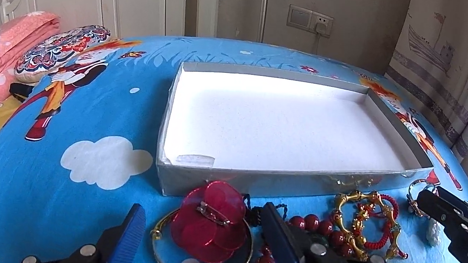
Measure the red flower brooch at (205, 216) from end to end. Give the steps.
Real size ~ 4.5 cm
Endpoints: (183, 199), (243, 245)
Size in pixels = sqrt((243 - 183)**2 + (245 - 199)**2) = 76 px
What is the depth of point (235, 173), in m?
0.132
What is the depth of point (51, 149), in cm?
18.0
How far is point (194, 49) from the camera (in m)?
0.378
